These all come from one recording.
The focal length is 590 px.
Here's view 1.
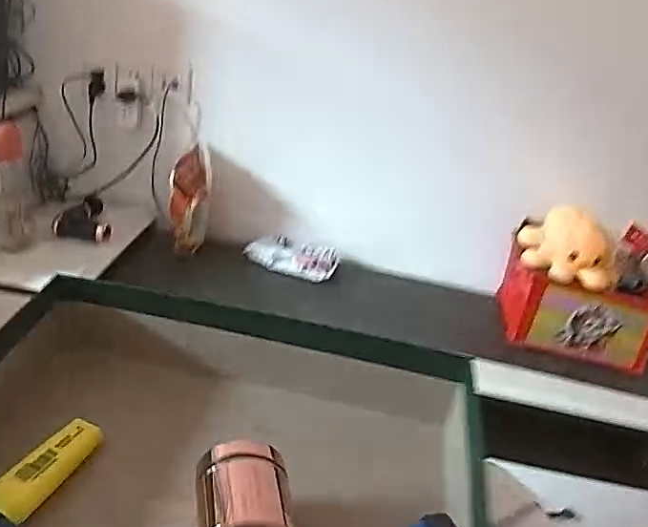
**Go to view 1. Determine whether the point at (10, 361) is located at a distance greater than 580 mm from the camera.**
nope

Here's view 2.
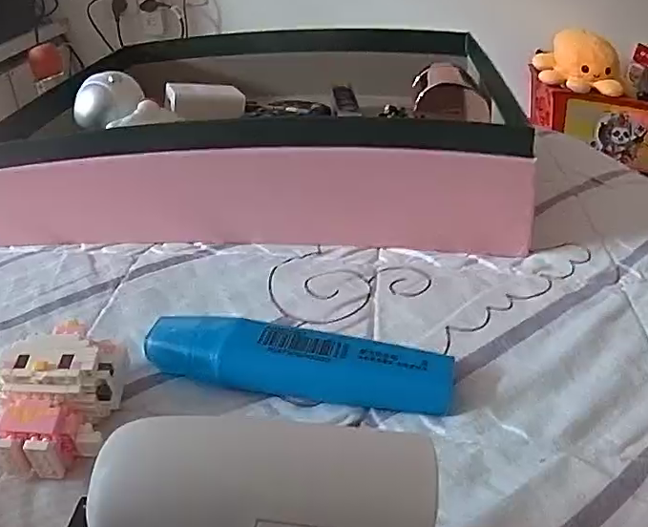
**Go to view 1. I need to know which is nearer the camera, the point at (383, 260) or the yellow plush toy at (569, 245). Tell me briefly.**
Closer: the yellow plush toy at (569, 245)

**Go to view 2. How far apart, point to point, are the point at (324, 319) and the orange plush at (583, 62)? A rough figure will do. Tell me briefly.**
It comes to 1087 mm.

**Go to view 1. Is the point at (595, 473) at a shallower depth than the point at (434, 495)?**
nope

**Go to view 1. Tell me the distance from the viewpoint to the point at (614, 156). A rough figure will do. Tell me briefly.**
Roughly 1161 mm.

